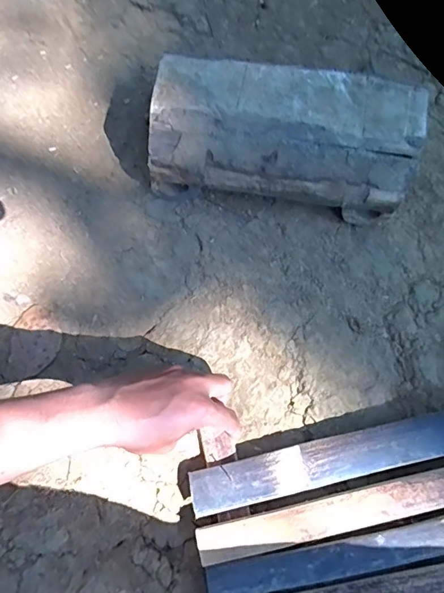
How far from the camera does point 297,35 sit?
635 millimetres

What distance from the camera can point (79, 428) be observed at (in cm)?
34.1

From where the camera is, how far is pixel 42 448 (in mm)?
323

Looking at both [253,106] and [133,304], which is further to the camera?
[133,304]

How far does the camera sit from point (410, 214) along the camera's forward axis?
0.55m

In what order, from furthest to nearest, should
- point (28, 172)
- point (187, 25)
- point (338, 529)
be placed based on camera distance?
point (187, 25), point (28, 172), point (338, 529)

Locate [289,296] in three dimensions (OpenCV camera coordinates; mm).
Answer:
(79, 0, 520)

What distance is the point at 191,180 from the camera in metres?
0.51

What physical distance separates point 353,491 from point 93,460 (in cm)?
26.6

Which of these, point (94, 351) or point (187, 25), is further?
point (187, 25)

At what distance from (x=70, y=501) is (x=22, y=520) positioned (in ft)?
0.16

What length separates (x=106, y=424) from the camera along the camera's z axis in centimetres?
35.4

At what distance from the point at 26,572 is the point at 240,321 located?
0.33m

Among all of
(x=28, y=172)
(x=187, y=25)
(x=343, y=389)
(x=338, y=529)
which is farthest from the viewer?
(x=187, y=25)

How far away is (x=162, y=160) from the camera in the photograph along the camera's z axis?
0.49m

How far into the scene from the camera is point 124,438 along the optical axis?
36.3cm

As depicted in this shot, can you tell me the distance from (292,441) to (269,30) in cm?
56.5

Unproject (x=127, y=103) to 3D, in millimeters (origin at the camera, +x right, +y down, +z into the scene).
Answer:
(-130, -264, 605)

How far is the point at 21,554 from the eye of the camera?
0.44m

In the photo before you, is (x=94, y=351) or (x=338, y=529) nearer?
(x=338, y=529)

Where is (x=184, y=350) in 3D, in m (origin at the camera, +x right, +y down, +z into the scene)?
(-0.042, 0.060, 0.498)

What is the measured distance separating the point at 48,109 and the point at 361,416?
21.96 inches

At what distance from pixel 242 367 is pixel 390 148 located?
276 mm
